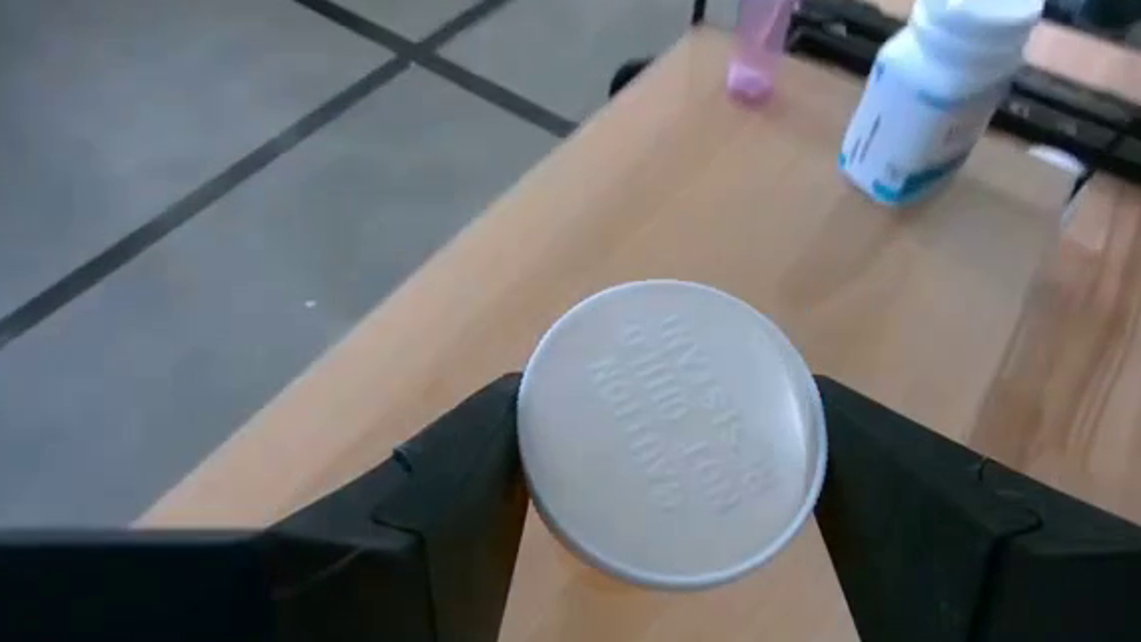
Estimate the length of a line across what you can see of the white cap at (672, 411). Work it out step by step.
Actual size ≈ 4.4 cm
Edge pixels: (672, 280), (672, 587)
Size in pixels = 587 - 280 = 307 px
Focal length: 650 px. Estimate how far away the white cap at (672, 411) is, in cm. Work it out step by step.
Depth = focal length · actual size / size in pixels = 650 · 4.4 / 307 = 9.3 cm
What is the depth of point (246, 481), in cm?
19.7
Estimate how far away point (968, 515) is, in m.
0.063
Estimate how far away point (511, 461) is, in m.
0.086
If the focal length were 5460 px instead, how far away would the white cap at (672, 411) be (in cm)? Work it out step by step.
Depth = focal length · actual size / size in pixels = 5460 · 4.4 / 307 = 78.3 cm
